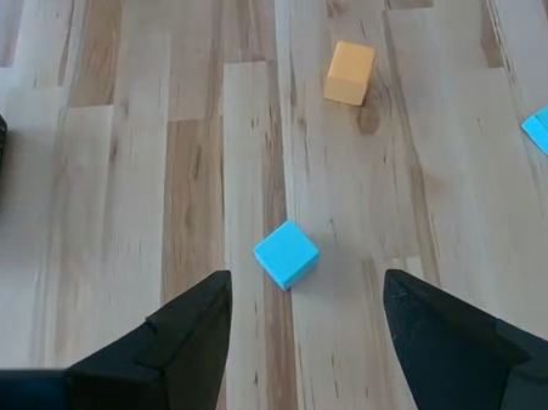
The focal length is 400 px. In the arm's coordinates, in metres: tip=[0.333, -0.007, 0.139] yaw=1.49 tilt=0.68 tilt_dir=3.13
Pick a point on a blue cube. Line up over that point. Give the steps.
Blue cube: at (284, 254)
Spot straight below the gripper: (307, 329)
Offset right in the image ≈ -0.014 m
Offset up in the image ≈ 0.043 m
Image right, in the arm's axes = (cos(yaw), sin(yaw)) = (cos(1.49), sin(1.49)) = (0.081, 0.997)
Image up, in the arm's axes = (-sin(yaw), cos(yaw)) = (-0.997, 0.081)
Move = offset right × image right + offset up × image up = -0.014 × (0.081, 0.997) + 0.043 × (-0.997, 0.081) = (-0.044, -0.010) m
New position = tip + move = (0.333, -0.007) + (-0.044, -0.010) = (0.289, -0.017) m
Length of the move = √((-0.044)² + (-0.010)²) = 0.045 m
Lined up before moving (within 0.02 m)? 0.045 ≥ 0.02, so no
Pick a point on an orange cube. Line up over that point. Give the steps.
Orange cube: at (349, 73)
Spot straight below the gripper: (307, 329)
Offset right in the image ≈ 0.033 m
Offset up in the image ≈ 0.170 m
Image right, in the arm's axes = (cos(yaw), sin(yaw)) = (cos(1.49), sin(1.49)) = (0.081, 0.997)
Image up, in the arm's axes = (-sin(yaw), cos(yaw)) = (-0.997, 0.081)
Move = offset right × image right + offset up × image up = 0.033 × (0.081, 0.997) + 0.170 × (-0.997, 0.081) = (-0.167, 0.047) m
New position = tip + move = (0.333, -0.007) + (-0.167, 0.047) = (0.166, 0.040) m
Length of the move = √((-0.167)² + 0.047²) = 0.173 m
Lined up before moving (within 0.02 m)? 0.173 ≥ 0.02, so no
